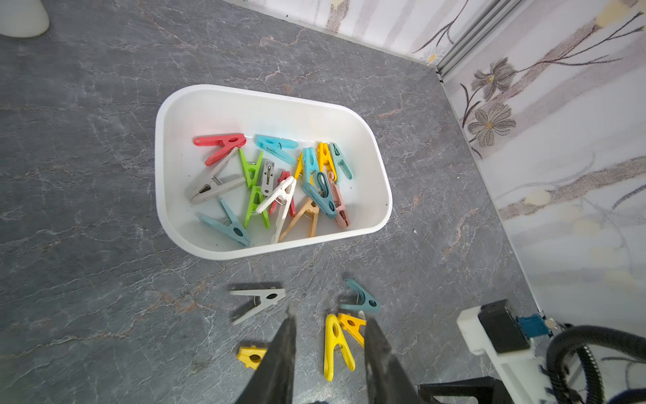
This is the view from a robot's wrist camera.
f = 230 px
Along the gripper's pointing direction, the green clothespin seen at x=256, y=198 lies ahead of the fingertips by 18 centimetres.
The sideways correction needed to align the end effector with the teal clothespin seen at x=368, y=305 is 5 centimetres to the right.
To line the gripper up with the green clothespin seen at x=256, y=198, it needs to move 8 centimetres to the left.
Along the tool axis, the teal clothespin seen at x=368, y=305 sits beyond the tool tip by 13 centimetres.
The forward distance from the fingertips along the approach axis to the white clothespin seen at x=272, y=295 is 11 centimetres.
Relative to my fingers, the white clothespin seen at x=272, y=295 is on my left.
